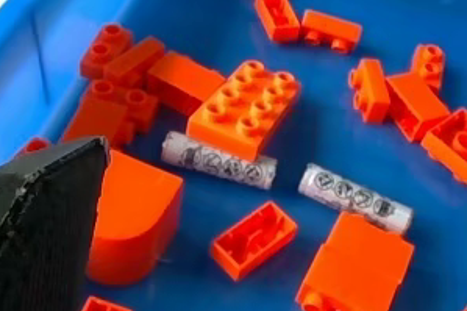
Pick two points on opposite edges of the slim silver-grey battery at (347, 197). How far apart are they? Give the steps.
True span ≈ 4.3 cm
Edge pixels: (303, 177), (408, 225)
Span in pixels = sqrt((408 - 303)^2 + (225 - 177)^2) = 115 px
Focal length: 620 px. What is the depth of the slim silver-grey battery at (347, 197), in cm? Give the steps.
Depth = focal length * true span / span in pixels = 620 * 4.3 / 115 = 23.2 cm
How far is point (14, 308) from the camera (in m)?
0.066
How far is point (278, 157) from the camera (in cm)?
25.5
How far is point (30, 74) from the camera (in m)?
0.220
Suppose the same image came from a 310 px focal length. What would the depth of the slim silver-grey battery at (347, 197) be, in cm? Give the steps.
Depth = focal length * true span / span in pixels = 310 * 4.3 / 115 = 11.6 cm
